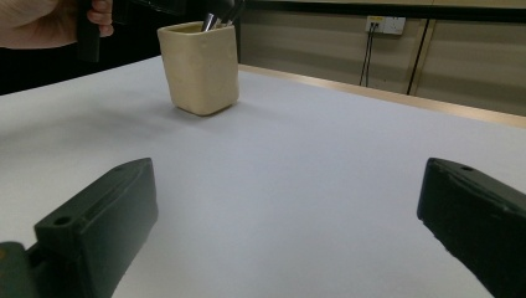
the cream square cup width, estimated - 9.8cm
